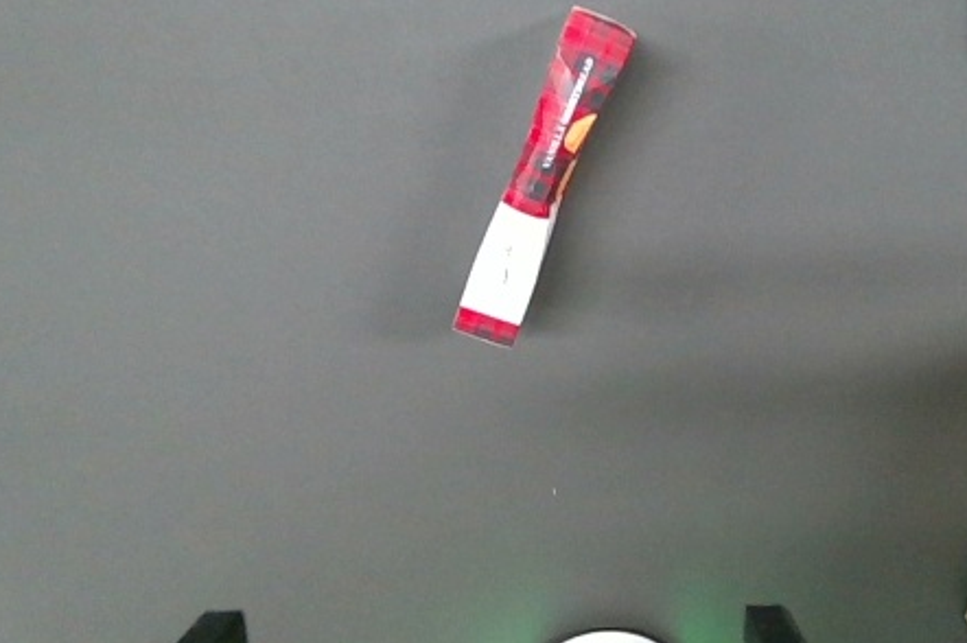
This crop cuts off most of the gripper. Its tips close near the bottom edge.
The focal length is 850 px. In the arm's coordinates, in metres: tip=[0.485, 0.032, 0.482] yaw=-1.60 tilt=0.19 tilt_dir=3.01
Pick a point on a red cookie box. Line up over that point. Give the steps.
Red cookie box: pixel (543, 171)
Where the gripper would land: (541, 206)
Gap right in the picture ≈ 0.001 m
Gap up in the picture ≈ 0.021 m
Picture right, in the arm's axes = (cos(yaw), sin(yaw)) = (cos(-1.60), sin(-1.60)) = (-0.029, -1.000)
Picture up, in the arm's axes = (-sin(yaw), cos(yaw)) = (1.000, -0.029)
Move = gap right × picture right + gap up × picture up = 0.001 × (-0.029, -1.000) + 0.021 × (1.000, -0.029) = (0.021, -0.002) m
New position = tip + move = (0.485, 0.032) + (0.021, -0.002) = (0.506, 0.030) m
Distance to move = √(0.021² + (-0.002)²) = 0.021 m
Lined up to begin with (within 0.02 m)? 0.021 ≥ 0.02, so no
